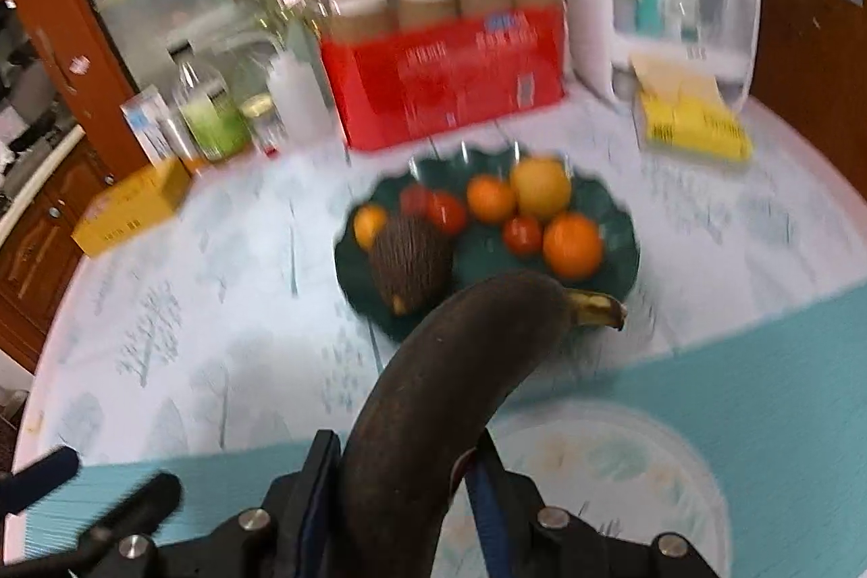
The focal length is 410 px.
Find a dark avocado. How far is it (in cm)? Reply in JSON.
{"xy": [410, 263], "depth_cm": 26.7}
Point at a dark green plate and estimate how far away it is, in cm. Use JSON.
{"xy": [620, 266], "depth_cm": 27.2}
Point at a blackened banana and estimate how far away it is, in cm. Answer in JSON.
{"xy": [434, 408], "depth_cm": 10.2}
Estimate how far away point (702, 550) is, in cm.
17.0
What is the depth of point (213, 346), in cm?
33.1
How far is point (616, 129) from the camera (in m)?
0.403
